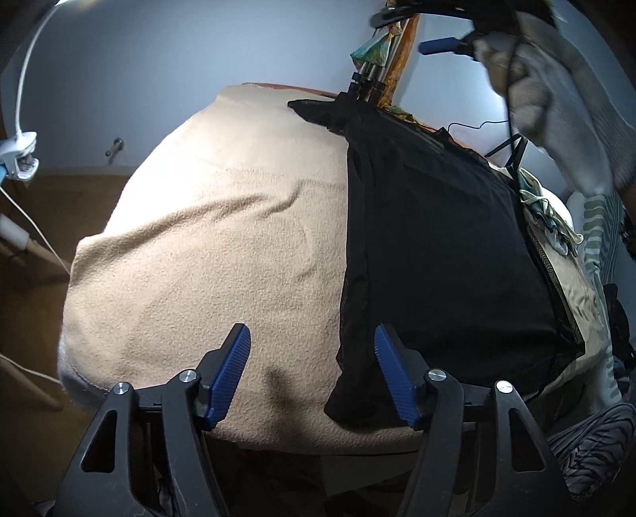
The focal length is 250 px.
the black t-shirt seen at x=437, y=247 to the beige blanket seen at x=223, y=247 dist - 18.9cm
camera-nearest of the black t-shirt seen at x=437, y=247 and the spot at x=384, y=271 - The spot at x=384, y=271
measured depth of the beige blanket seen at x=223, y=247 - 16.7cm
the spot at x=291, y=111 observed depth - 33.8cm
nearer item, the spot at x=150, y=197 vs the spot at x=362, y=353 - The spot at x=362, y=353
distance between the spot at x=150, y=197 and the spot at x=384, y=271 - 20.9cm
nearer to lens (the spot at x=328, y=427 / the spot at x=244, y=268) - The spot at x=328, y=427
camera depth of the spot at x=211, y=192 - 19.4cm
